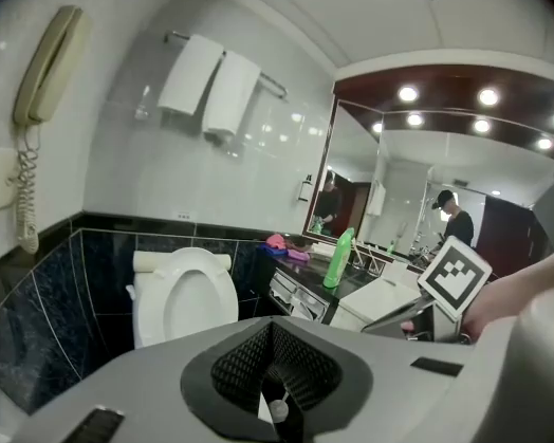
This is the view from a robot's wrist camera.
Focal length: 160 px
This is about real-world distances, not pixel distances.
Can you estimate how far the point at 224,222 is from the point at 200,348? Straight line: 27.6 in.
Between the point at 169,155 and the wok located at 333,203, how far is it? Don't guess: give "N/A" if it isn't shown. N/A
distance camera the point at 181,174 22.2 in.
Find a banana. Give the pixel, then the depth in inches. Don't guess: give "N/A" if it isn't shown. N/A
